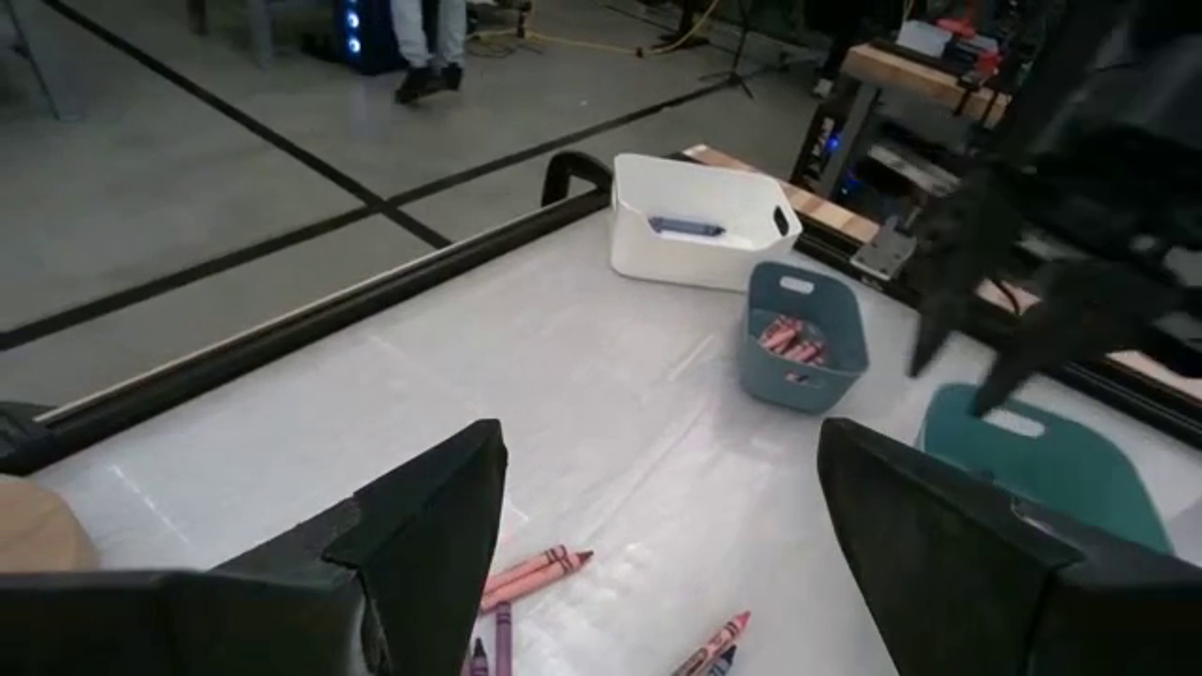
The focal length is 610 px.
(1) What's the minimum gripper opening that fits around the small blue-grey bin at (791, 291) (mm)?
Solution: Approximately 128 mm.
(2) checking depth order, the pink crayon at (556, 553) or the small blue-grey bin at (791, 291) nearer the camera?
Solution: The pink crayon.
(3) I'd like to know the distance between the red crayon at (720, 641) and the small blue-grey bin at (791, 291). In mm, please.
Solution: Approximately 390 mm.
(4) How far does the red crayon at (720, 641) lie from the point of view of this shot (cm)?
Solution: Approximately 36.9 cm.
